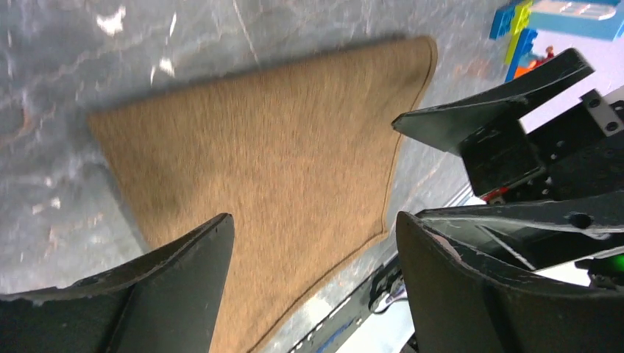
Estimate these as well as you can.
I'd like to know which is nearer the camera: the surface at column 405, row 243 or the surface at column 499, row 337.
Answer:
The surface at column 499, row 337.
How far away does the surface at column 335, row 182 sit from the point where this was shot?
Answer:
Roughly 0.270 m.
How long would a straight line from the surface at column 335, row 182 to the surface at column 32, row 210 be?
Answer:
Roughly 0.194 m.
Looking at this photo, is the surface at column 32, row 210 farther from the camera than the surface at column 573, row 217?
Answer:
No.
Please verify whether the lens is less than 0.3 m from the surface at column 406, row 224.
Answer:
Yes.
The surface at column 24, row 238 — depth?
Answer:
Roughly 0.126 m.
How far off is the surface at column 406, row 224 from the surface at column 24, row 238?
Answer:
Roughly 0.153 m.
